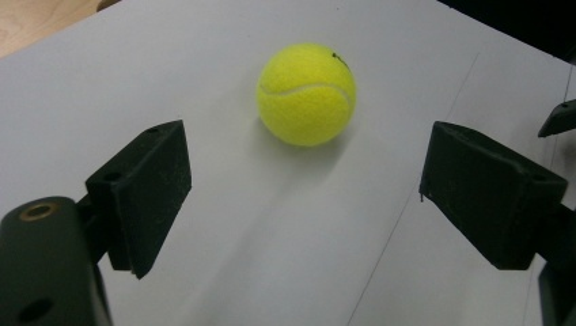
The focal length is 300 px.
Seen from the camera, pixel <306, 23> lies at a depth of 295mm.
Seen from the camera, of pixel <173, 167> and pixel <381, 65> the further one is pixel <381, 65>.
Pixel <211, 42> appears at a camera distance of 260mm.
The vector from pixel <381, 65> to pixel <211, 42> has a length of 159mm.
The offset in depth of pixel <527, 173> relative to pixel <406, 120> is -186mm.
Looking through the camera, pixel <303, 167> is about 211mm away.
